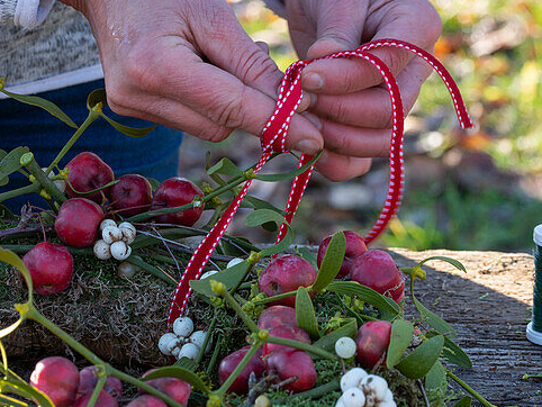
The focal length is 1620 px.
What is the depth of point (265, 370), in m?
0.782
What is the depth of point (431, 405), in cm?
79.9
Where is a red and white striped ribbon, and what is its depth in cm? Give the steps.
Location: (300, 182)
Endpoints: (169, 308), (436, 59)
Span in pixels = √((436 − 169)² + (308 − 59)²) = 365 px
True span ≈ 19.5 cm
Distance = focal length × true span / span in pixels = 1620 × 19.5 / 365 = 86.5 cm
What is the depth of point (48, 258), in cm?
83.8
